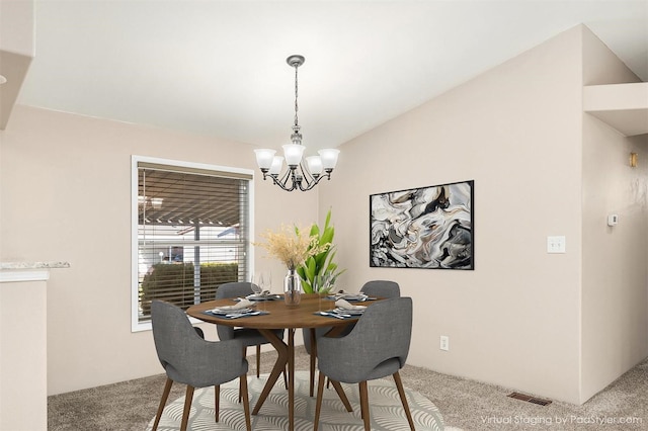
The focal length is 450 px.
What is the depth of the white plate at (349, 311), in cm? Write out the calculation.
Edge pixels: (333, 310), (365, 308)
Physical span ≈ 19.1 cm
Apparent span = √((365 − 333)² + (310 − 308)²) = 32 px
Depth = focal length × physical span ÷ apparent span = 450 × 19.1 ÷ 32 = 268.6 cm
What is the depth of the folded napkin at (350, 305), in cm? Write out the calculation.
Edge pixels: (334, 302), (366, 307)
Physical span ≈ 20.0 cm
Apparent span = √((366 − 334)² + (307 − 302)²) = 32 px
Depth = focal length × physical span ÷ apparent span = 450 × 20.0 ÷ 32 = 281.2 cm
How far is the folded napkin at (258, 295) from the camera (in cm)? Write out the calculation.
Edge pixels: (245, 298), (271, 293)
Physical span ≈ 18.9 cm
Apparent span = √((271 − 245)² + (298 − 293)²) = 26 px
Depth = focal length × physical span ÷ apparent span = 450 × 18.9 ÷ 26 = 327.1 cm
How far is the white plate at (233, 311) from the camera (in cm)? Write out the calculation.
Edge pixels: (207, 311), (253, 311)
Physical span ≈ 27.0 cm
Apparent span = 253 − 207 = 46 px
Depth = focal length × physical span ÷ apparent span = 450 × 27.0 ÷ 46 = 264.1 cm
